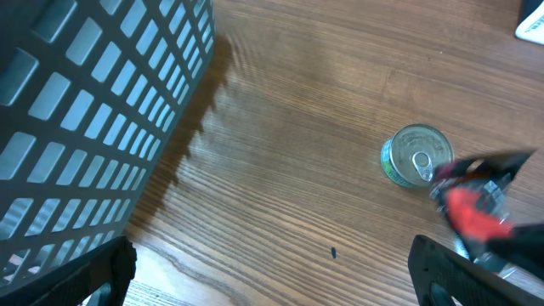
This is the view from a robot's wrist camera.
**Which way should the end effector shift to line up with the can, left or right?**
Right

**depth from camera for the can**
32.3 cm

